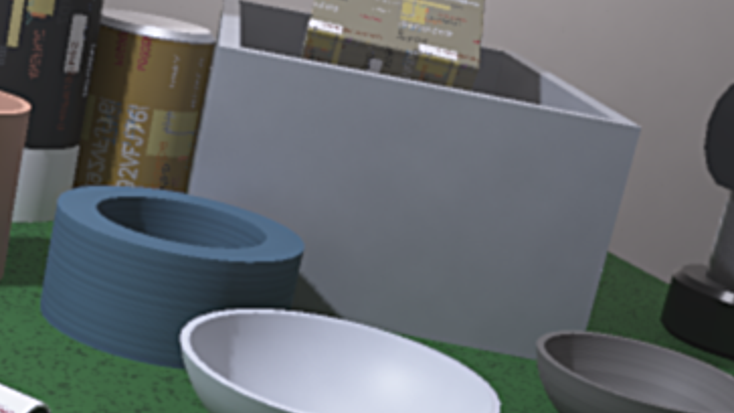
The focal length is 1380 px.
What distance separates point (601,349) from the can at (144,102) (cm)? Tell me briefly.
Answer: About 28.2 centimetres, straight-line.
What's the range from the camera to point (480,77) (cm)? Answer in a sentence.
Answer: Its depth is about 94.7 centimetres.
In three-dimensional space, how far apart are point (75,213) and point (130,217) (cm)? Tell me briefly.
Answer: 5.7 centimetres
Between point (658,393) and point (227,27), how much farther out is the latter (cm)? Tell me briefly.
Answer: Roughly 10.1 centimetres farther from the camera.
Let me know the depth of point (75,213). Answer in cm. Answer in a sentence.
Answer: Point (75,213) sits about 57.1 centimetres away.
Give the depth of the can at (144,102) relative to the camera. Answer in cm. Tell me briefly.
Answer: Maybe 75.2 centimetres.
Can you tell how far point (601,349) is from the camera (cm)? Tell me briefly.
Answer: 63.2 centimetres.
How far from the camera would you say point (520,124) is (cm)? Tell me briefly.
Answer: Estimated at 65.9 centimetres.
